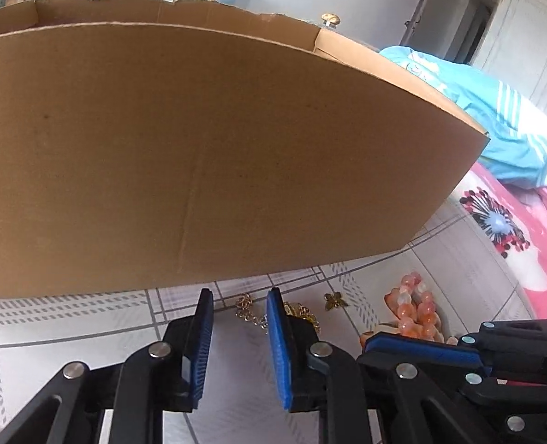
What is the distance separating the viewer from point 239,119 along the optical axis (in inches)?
2.70

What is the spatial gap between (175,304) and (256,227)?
0.176 ft

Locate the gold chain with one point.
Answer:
(245, 305)

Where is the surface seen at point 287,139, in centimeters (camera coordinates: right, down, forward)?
(0.4, -2.4, 8.0)

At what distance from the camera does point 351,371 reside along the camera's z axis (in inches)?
2.72

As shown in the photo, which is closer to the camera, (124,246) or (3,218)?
(3,218)

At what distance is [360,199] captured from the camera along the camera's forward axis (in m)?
0.123

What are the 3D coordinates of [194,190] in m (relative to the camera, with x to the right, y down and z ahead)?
(-0.024, -0.010, 0.083)

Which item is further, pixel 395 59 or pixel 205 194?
pixel 395 59

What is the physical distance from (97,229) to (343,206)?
9.9 centimetres

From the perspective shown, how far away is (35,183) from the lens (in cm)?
5.6

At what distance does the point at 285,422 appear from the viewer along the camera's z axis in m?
0.100

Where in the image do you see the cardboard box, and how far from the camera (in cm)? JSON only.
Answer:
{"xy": [146, 156], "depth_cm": 6.6}

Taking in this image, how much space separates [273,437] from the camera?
0.306 ft

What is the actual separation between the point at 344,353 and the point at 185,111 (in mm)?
80

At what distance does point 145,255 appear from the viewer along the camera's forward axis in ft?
0.324

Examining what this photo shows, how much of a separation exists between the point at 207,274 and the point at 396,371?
92 mm

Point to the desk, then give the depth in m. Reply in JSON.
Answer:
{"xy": [54, 331], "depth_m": 0.088}

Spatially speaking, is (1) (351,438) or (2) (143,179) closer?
(1) (351,438)

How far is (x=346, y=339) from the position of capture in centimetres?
13.9
